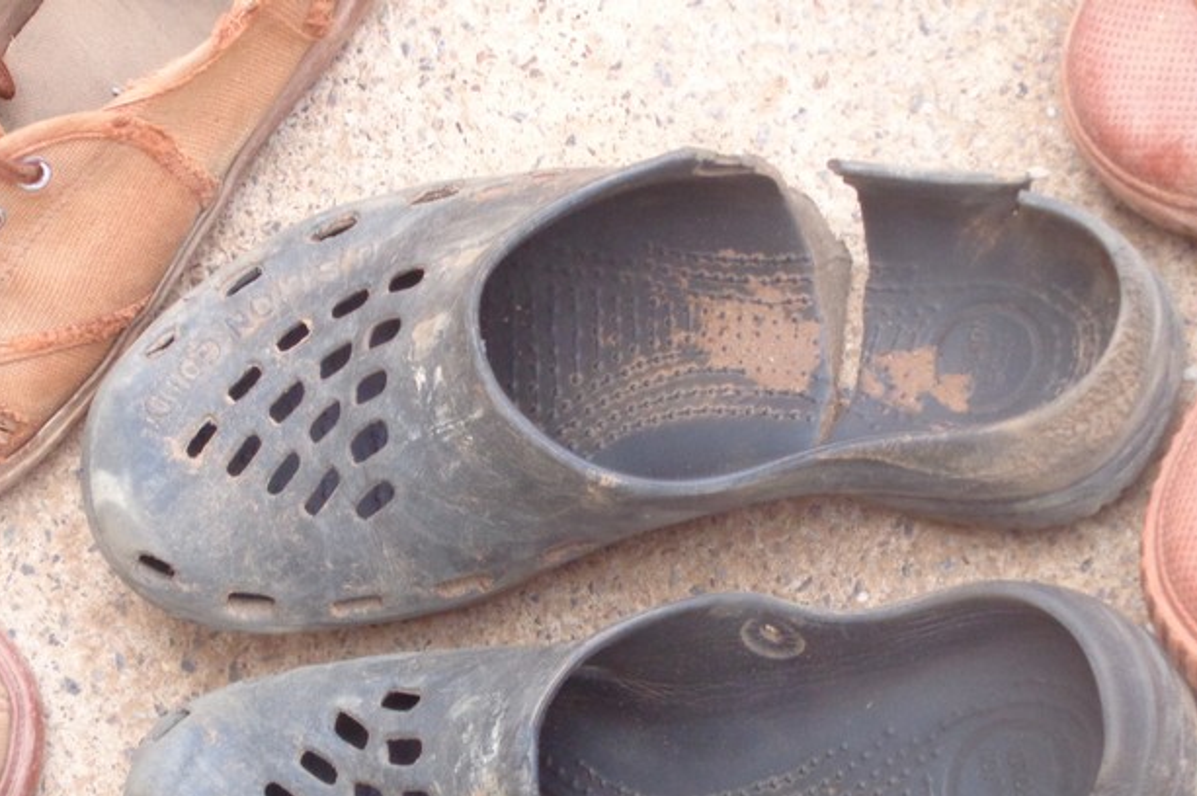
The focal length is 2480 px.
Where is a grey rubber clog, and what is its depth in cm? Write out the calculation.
Position in the image: (608, 385)
Endpoints: (84, 455), (1170, 307)
Span in pixels = sqrt((1170 - 84)**2 + (455 - 307)**2) = 1096 px
Actual span ~ 27.5 cm
Distance from the camera = focal length * actual span / span in pixels = 2480 * 27.5 / 1096 = 62.2 cm
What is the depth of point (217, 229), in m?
0.694
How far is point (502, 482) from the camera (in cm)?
59.8
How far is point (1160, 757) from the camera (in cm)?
56.1
